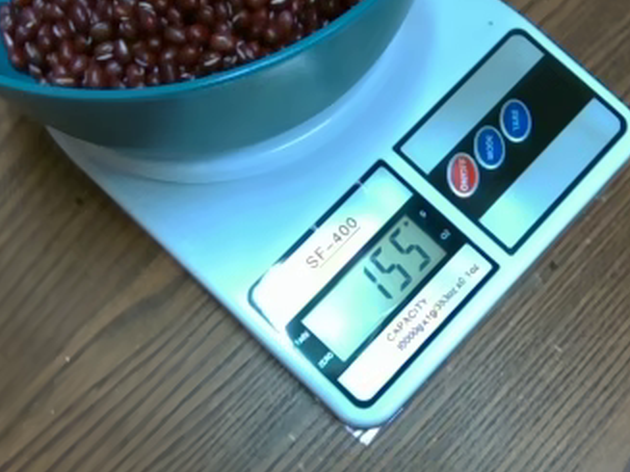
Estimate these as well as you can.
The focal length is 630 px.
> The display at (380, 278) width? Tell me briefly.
The display at (380, 278) has a width of 2.1 cm.
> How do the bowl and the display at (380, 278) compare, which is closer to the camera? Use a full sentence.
Comparing how far the bowl and the display at (380, 278) are from the camera, the nearer is the bowl.
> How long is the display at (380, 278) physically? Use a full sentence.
Taking its longest dimension, the display at (380, 278) measures about 5.1 cm.
